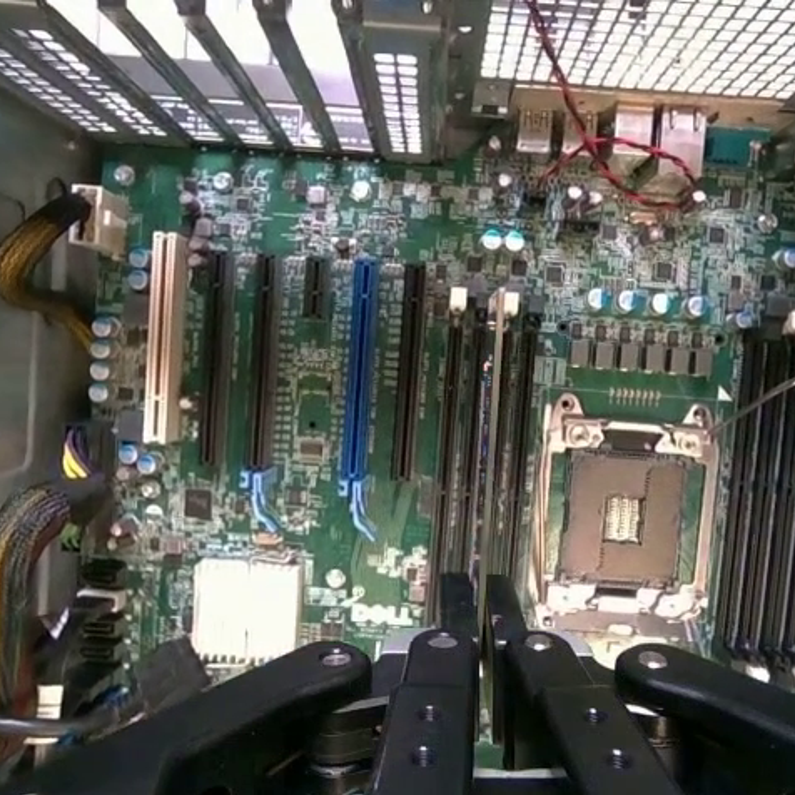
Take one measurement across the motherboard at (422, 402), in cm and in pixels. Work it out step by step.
Real span ≈ 28.0 cm
Edge pixels: (93, 414), (753, 391)
Apparent span = √((753 − 93)² + (414 − 391)²) = 660 px
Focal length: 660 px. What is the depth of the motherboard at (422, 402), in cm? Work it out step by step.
Distance from the camera = focal length × real span ÷ apparent span = 660 × 28.0 ÷ 660 = 28.0 cm
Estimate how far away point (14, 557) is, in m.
0.201
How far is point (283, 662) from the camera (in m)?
0.103
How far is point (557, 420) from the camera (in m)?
0.279
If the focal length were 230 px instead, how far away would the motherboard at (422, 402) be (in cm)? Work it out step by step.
Distance from the camera = focal length × real span ÷ apparent span = 230 × 28.0 ÷ 660 = 9.8 cm
